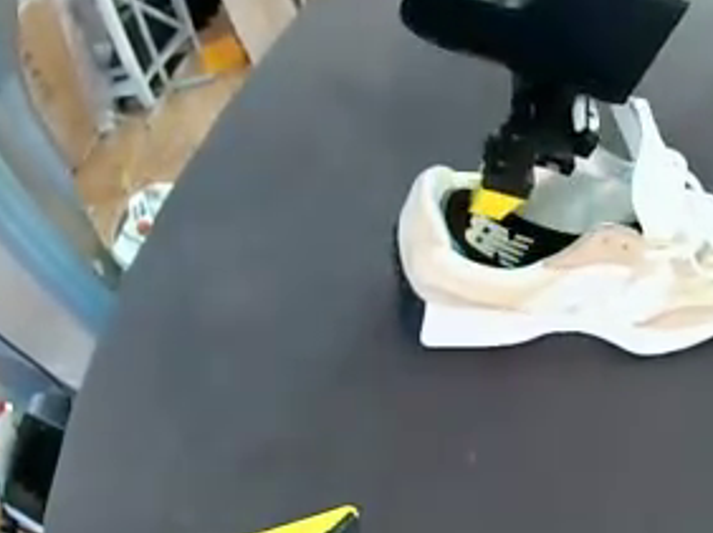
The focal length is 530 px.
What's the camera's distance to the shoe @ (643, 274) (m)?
~0.286 metres.
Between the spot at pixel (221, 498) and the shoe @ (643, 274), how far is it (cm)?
~32.5 centimetres.
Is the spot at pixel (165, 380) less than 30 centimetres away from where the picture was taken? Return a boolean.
False
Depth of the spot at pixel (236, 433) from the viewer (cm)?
~37.4 centimetres.
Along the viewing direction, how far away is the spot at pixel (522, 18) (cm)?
~19.8 centimetres.
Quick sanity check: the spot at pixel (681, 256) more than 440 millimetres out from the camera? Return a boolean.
False
